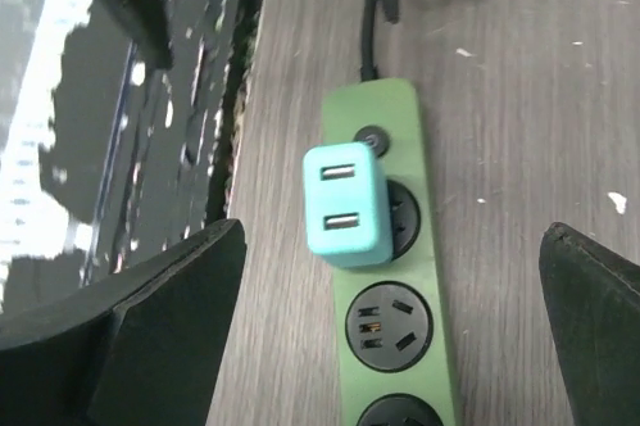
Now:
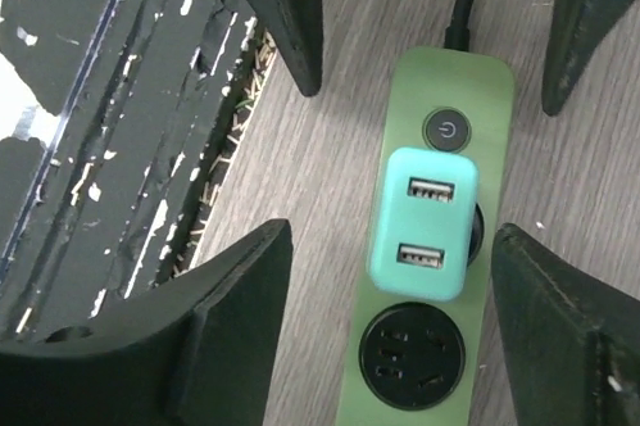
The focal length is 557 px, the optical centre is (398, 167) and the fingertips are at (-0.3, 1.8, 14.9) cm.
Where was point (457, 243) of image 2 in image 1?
[367, 204]
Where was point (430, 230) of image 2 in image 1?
[344, 200]
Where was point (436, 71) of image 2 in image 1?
[352, 102]
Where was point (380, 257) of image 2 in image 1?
[310, 230]
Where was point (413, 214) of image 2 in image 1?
[328, 192]
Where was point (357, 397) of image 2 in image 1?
[352, 372]
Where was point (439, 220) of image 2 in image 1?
[349, 191]
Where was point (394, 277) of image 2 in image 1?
[325, 244]
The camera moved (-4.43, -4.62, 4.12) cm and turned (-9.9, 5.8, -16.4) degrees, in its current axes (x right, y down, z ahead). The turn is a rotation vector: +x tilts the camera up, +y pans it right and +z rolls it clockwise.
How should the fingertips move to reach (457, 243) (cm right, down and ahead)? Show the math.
Match in image 1: (367, 204)
Lens distortion: small
Without the rotation = (367, 204) rotated by (9.9, -5.8, 16.4) degrees = (315, 90)
Parallax in y = 90 - 243 = -153 px
Pixels from centre = 90 - 167 = -77 px
Depth = (focal length × move down - pixels from centre × move ahead) / parallax = (557 × (-4.62) - (-77) × 4.12) / (-153) = (-2573.34 - (-317.24)) / (-153) = -2256.1 / (-153) = 14.7 cm
Right of the camera = (x - centre x) × depth / focal length = (457 - 398) × 14.7 / 557 = 1.6 cm
Down from the camera = (y - centre y) × depth / focal length = (243 - 167) × 14.7 / 557 = 2.0 cm
From the fingertips = (right, down, depth) - fingertips = (1.6, 2.0, 14.7) - (-0.3, 1.8, 14.9) = (1.9, 0.2, -0.2) cm
Between the fingers? yes
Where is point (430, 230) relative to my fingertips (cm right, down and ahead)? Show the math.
Match in image 1: (344, 200)
Lens distortion: small
Without the rotation = (344, 200) rotated by (9.9, -5.8, 16.4) degrees = (293, 79)
Parallax in y = 79 - 230 = -151 px
Pixels from centre = 79 - 167 = -88 px
Depth = (focal length × move down - pixels from centre × move ahead) / parallax = (557 × (-4.62) - (-88) × 4.12) / (-151) = (-2573.34 - (-362.56)) / (-151) = -2210.78 / (-151) = 14.6 cm
Right of the camera = (x - centre x) × depth / focal length = (430 - 398) × 14.6 / 557 = 0.8 cm
Down from the camera = (y - centre y) × depth / focal length = (230 - 167) × 14.6 / 557 = 1.7 cm
From the fingertips = (right, down, depth) - fingertips = (0.8, 1.7, 14.6) - (-0.3, 1.8, 14.9) = (1.1, -0.1, -0.3) cm
Between the fingers? yes
